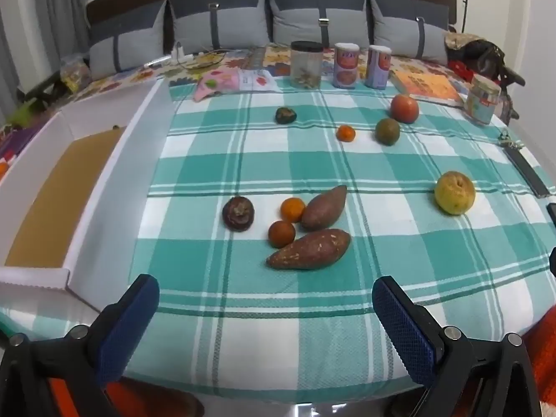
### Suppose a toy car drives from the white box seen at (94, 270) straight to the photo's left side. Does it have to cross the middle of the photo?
no

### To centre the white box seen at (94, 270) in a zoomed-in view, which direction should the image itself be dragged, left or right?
right

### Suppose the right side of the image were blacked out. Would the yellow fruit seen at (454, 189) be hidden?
yes

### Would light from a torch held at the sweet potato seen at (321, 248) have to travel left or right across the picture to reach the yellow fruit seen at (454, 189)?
right

